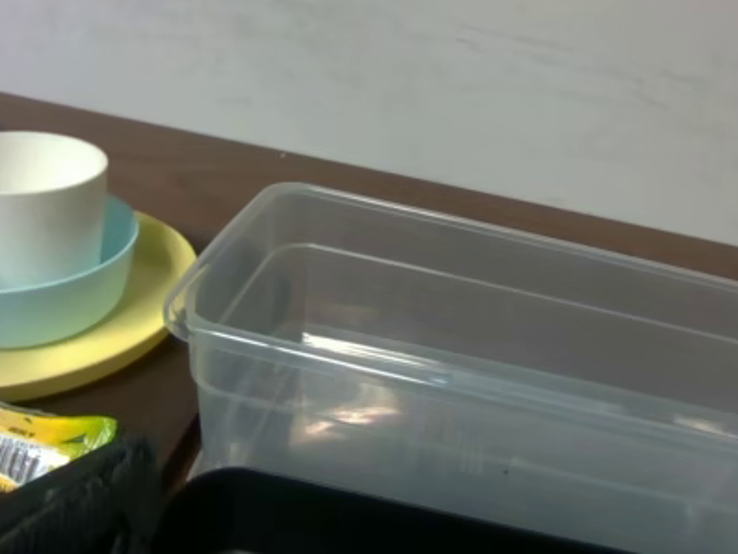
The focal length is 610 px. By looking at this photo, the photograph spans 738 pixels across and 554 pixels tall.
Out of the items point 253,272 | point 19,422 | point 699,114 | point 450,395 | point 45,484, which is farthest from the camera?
point 699,114

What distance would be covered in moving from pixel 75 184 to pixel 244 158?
0.924ft

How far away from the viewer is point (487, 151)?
57.3 centimetres

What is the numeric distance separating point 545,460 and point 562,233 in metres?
0.362

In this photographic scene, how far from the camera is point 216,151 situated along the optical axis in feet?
1.956

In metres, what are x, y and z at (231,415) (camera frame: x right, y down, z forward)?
(-0.053, 0.054, 0.247)

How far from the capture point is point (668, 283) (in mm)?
294

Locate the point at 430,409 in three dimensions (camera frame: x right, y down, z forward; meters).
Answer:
(0.022, 0.048, 0.216)

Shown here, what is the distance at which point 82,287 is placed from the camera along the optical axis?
0.329 m

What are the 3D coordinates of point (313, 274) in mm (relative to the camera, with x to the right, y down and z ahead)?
(-30, -2, 341)

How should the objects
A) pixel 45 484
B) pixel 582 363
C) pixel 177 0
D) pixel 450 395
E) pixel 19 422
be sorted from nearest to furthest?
pixel 45 484
pixel 450 395
pixel 19 422
pixel 582 363
pixel 177 0

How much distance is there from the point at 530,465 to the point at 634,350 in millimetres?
135

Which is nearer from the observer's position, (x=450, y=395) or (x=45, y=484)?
(x=45, y=484)

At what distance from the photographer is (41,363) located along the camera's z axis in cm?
32.2

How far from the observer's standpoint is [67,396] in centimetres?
31.7

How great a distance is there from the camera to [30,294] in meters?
0.313

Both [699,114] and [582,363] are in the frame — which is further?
[699,114]

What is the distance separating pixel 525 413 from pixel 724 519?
0.093 meters

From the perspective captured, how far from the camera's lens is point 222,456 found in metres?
0.262

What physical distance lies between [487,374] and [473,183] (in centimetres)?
28.9

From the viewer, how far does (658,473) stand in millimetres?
207

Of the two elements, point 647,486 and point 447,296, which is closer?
point 647,486

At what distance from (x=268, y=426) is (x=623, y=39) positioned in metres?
0.448
